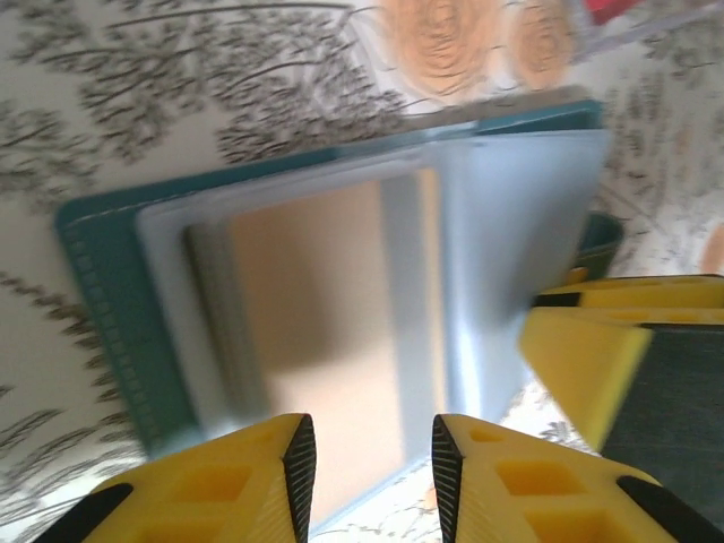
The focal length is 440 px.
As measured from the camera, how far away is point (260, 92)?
9.2 cm

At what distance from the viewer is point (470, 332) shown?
13.6 cm

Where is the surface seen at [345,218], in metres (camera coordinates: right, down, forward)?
(-0.005, -0.012, 0.102)

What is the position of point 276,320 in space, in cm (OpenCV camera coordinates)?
(-2.0, 1.1, 9.9)

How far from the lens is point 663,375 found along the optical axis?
0.344 ft

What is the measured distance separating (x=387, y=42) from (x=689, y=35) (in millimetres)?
161

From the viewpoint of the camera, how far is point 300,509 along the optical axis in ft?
0.259

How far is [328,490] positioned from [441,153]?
0.101 meters

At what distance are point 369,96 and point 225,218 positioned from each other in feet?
0.152

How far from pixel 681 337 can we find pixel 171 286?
11.5 cm

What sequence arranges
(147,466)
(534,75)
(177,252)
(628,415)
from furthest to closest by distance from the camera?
(534,75), (628,415), (177,252), (147,466)

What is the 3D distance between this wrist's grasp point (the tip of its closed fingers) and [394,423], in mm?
39

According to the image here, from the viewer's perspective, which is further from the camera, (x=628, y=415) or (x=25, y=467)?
(x=628, y=415)

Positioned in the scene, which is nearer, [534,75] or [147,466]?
[147,466]

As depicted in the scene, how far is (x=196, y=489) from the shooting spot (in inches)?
2.71

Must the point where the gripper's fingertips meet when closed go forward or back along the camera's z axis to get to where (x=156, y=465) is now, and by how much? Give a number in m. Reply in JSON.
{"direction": "back", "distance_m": 0.025}

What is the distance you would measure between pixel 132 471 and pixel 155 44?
0.073 m

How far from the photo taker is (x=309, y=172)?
9.9cm

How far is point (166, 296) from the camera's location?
9.0cm

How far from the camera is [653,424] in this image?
10.7 cm

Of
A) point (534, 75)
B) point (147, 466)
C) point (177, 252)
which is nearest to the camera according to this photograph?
point (147, 466)

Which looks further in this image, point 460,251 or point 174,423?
point 460,251

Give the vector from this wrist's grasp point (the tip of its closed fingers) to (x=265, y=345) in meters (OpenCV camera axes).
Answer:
(-0.025, -0.018, 0.006)

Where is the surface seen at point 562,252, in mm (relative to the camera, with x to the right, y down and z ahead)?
(70, -7, 155)

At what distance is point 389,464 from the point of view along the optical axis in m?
0.138

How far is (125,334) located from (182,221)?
0.085ft

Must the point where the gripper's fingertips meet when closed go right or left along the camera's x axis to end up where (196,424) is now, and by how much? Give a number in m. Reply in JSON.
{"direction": "left", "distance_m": 0.041}
